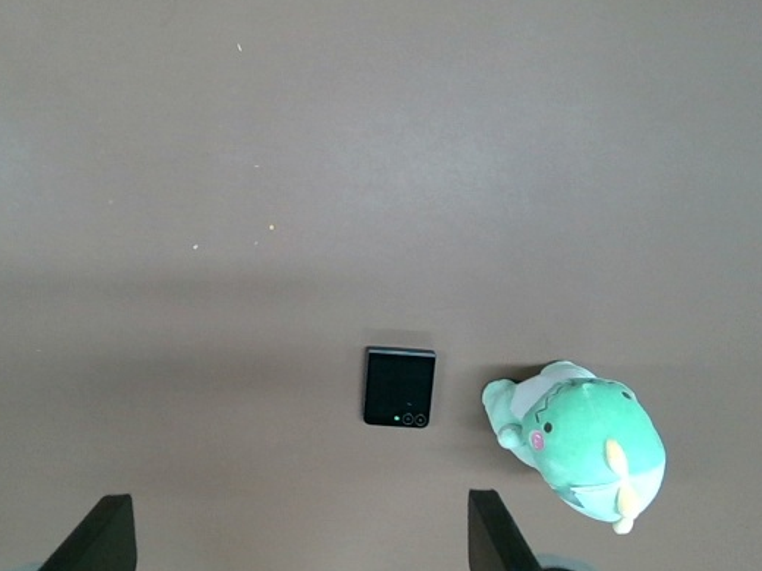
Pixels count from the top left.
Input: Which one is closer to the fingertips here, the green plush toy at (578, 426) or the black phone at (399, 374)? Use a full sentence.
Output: Between the green plush toy at (578, 426) and the black phone at (399, 374), my fingertips are closest to the green plush toy.
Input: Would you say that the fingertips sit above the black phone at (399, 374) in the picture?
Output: No.
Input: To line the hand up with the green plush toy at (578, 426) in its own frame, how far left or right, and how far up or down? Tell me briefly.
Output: Move 197 mm right and 71 mm down.
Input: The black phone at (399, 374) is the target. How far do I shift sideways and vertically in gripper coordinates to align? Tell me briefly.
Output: It's 78 mm right and 71 mm down.
